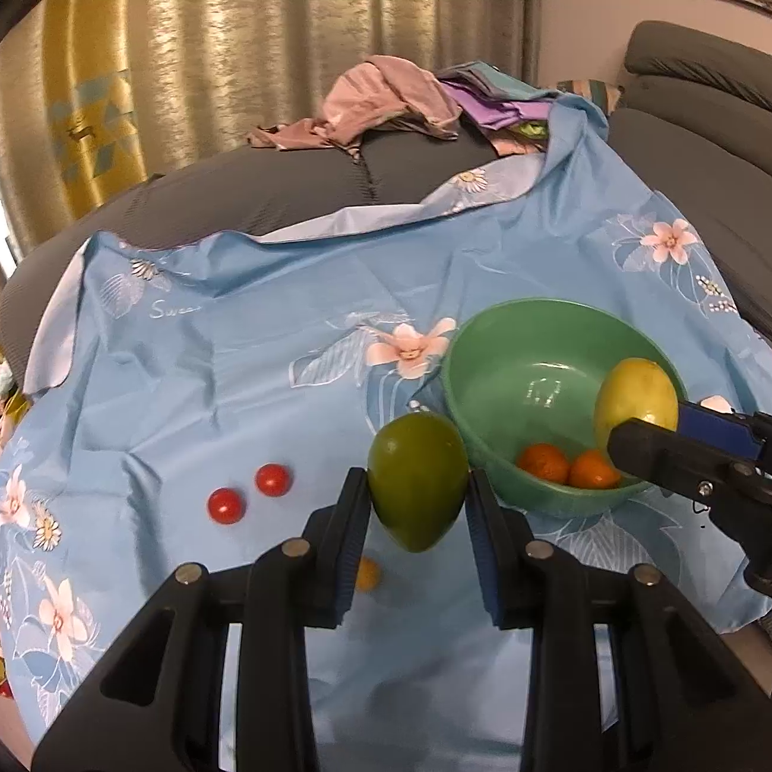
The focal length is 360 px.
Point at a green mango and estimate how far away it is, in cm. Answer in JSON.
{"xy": [418, 480], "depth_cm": 10.3}
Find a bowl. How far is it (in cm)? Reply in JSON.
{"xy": [481, 345], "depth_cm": 32.6}
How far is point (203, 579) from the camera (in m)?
0.06
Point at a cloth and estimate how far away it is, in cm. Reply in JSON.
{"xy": [243, 369], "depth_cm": 36.8}
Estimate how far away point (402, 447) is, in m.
0.11
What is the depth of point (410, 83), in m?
0.47
